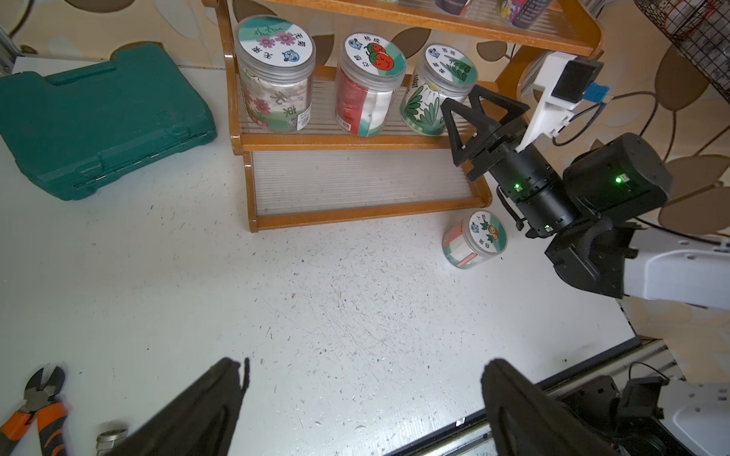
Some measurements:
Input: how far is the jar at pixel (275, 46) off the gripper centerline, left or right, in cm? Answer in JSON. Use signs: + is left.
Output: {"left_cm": 9.3}
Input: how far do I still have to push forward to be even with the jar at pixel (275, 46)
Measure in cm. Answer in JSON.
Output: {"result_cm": 25.6}
